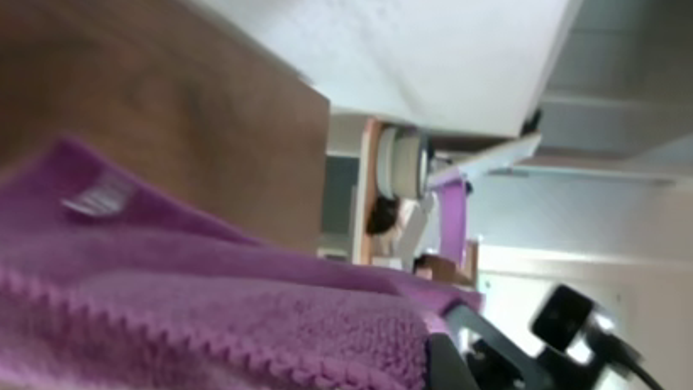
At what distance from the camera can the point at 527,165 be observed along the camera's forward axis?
2214 millimetres

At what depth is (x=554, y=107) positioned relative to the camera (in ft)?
9.636

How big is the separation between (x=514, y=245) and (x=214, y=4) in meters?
2.746

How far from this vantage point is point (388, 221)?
1407 mm

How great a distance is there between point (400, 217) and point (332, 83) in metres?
0.561

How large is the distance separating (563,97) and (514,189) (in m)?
0.578

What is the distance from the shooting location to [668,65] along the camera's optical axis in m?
2.738

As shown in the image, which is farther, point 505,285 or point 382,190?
point 505,285

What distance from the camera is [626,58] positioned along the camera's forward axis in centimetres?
280.0

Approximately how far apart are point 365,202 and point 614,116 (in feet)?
7.030

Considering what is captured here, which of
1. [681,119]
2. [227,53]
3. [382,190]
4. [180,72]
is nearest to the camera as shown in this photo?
[180,72]

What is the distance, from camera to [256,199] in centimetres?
72.5

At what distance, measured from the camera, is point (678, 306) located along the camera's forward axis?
2833 mm

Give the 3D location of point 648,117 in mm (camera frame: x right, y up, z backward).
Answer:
(1629, 413, -2787)

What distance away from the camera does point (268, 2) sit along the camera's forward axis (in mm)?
568

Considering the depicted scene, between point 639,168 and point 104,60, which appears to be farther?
point 639,168

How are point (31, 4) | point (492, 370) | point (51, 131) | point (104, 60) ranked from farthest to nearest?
point (104, 60) > point (51, 131) > point (31, 4) > point (492, 370)

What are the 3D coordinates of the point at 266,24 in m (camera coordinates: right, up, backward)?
(-0.091, 0.197, -0.641)

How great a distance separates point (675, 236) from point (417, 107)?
2.346m

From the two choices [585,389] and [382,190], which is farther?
[382,190]

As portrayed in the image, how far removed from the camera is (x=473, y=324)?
1.043 ft

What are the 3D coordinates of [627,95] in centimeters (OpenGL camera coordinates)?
(152.9, 53.6, -281.2)

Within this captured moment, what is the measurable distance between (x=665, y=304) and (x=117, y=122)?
10.314 ft
